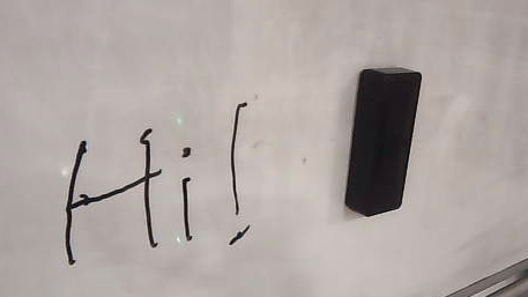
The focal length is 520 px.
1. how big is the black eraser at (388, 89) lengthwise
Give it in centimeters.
Estimated 12.4 cm.
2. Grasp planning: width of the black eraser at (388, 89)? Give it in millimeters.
I'd estimate 51 mm.
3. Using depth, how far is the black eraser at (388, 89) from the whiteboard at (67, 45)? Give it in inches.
Somewhere around 9.2 in.
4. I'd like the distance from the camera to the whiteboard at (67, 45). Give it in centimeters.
Close to 28.0 cm.
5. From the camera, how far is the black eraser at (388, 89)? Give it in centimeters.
It's roughly 41.4 cm from the lens.
